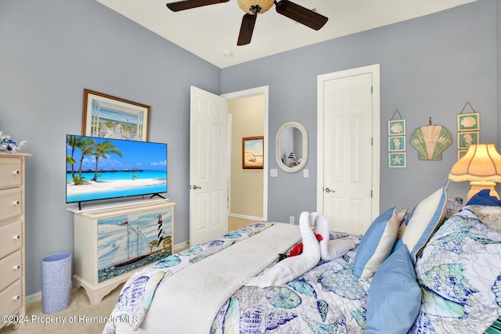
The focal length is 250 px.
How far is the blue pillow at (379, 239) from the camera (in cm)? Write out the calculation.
Endpoints: (394, 207), (360, 280)
Real size: about 40.8 cm
Size in the image = sqrt((394 - 360)^2 + (280 - 207)^2) = 81 px
Distance from the camera = focal length * real size / size in the image = 250 * 40.8 / 81 = 125.9 cm
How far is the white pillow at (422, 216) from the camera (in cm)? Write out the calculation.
Endpoints: (449, 181), (406, 246)
Real size: about 36.7 cm
Size in the image = sqrt((449 - 406)^2 + (246 - 181)^2) = 78 px
Distance from the camera = focal length * real size / size in the image = 250 * 36.7 / 78 = 117.6 cm
